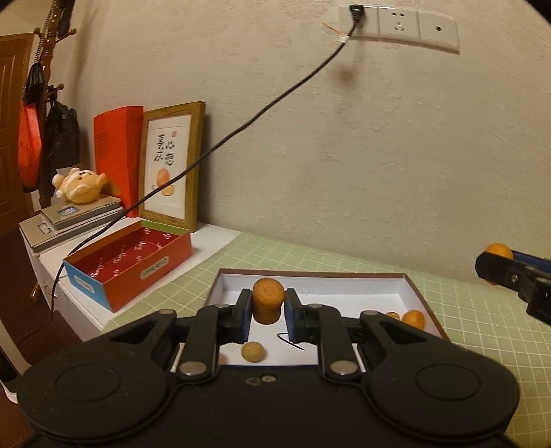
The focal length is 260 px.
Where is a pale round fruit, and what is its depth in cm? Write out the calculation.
Position in the image: (253, 351)
Opposite edges: (240, 352), (266, 352)
Apparent size = 266 − 240 = 26 px
Real size ≈ 3.1 cm
Depth = focal length × real size ÷ apparent size = 260 × 3.1 ÷ 26 = 31.0 cm
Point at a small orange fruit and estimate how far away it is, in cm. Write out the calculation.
Position in the image: (268, 305)
Opposite edges: (268, 277), (268, 324)
Apparent size = 324 − 277 = 47 px
Real size ≈ 2.7 cm
Depth = focal length × real size ÷ apparent size = 260 × 2.7 ÷ 47 = 14.9 cm
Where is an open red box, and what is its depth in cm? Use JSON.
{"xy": [152, 272], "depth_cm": 42.8}
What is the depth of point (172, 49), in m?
0.579
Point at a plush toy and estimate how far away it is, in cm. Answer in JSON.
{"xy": [81, 186], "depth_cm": 63.7}
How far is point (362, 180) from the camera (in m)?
0.506
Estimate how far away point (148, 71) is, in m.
0.644
